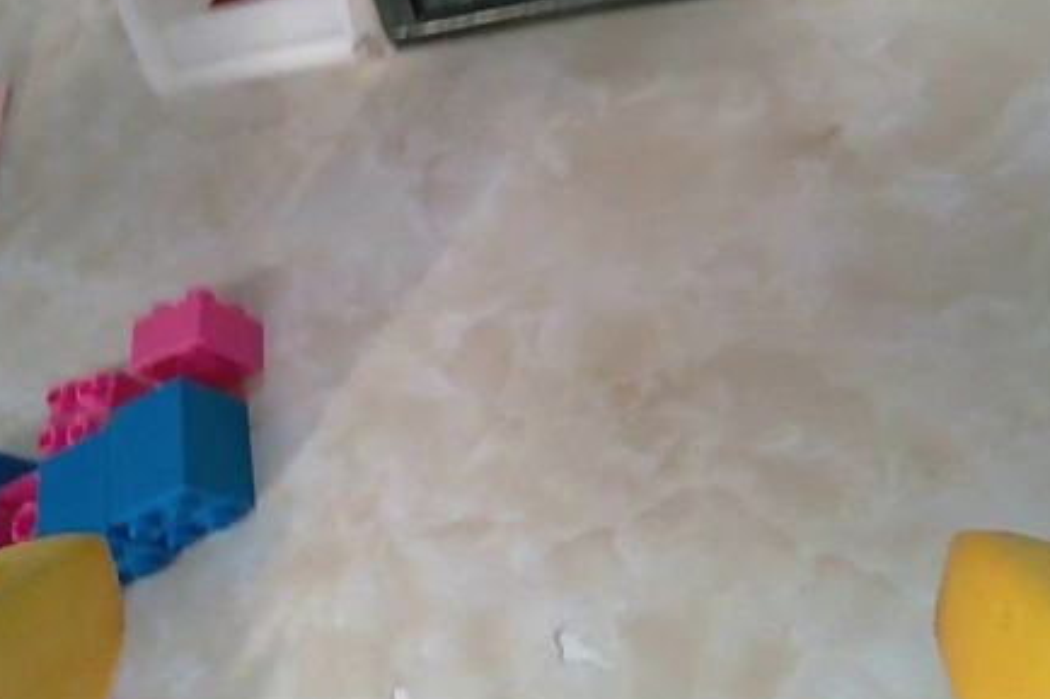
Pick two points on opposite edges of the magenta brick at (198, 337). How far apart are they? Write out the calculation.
Physical size ≈ 4.4 cm
Edge pixels: (135, 328), (264, 347)
Size in the image = √((264 − 135)² + (347 − 328)²) = 130 px
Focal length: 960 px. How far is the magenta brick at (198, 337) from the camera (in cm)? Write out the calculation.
Distance from the camera = focal length × physical size / size in the image = 960 × 4.4 / 130 = 32.5 cm
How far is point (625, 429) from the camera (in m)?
0.261
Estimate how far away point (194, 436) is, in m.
0.299
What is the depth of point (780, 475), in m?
0.237
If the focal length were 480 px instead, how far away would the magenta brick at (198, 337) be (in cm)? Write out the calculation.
Distance from the camera = focal length × physical size / size in the image = 480 × 4.4 / 130 = 16.2 cm
